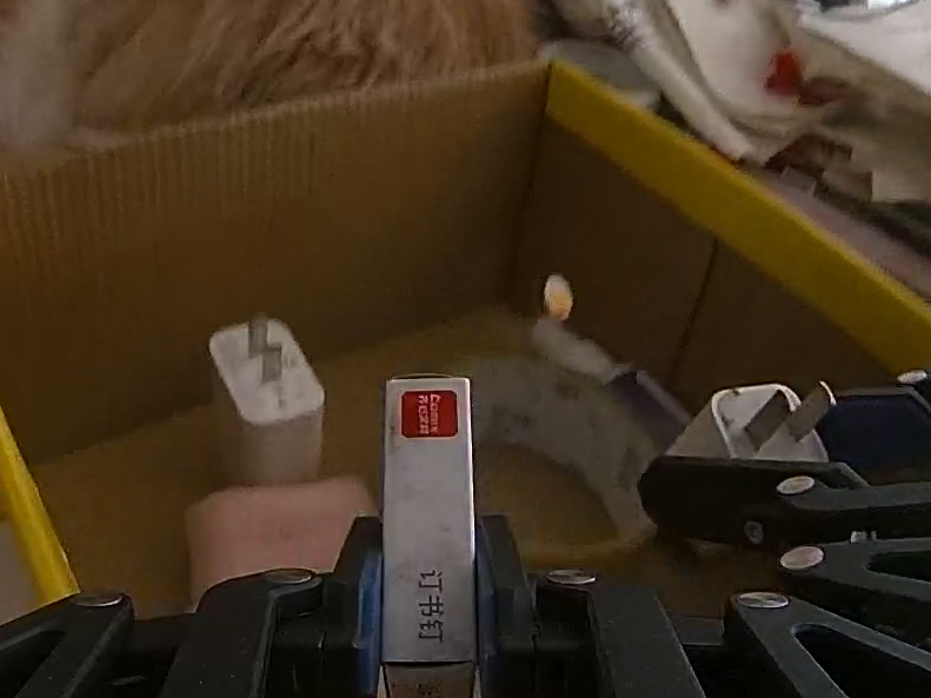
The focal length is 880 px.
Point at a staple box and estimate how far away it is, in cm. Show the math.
Position in the image: (430, 514)
Opposite edges: (382, 544), (475, 543)
Size in the image = √((475 - 382)² + (544 - 543)²) = 93 px
Physical size ≈ 1.4 cm
Depth = focal length · physical size / size in the image = 880 · 1.4 / 93 = 13.2 cm
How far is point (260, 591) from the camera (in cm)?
9.2
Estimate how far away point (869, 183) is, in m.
0.514
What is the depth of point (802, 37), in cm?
54.5
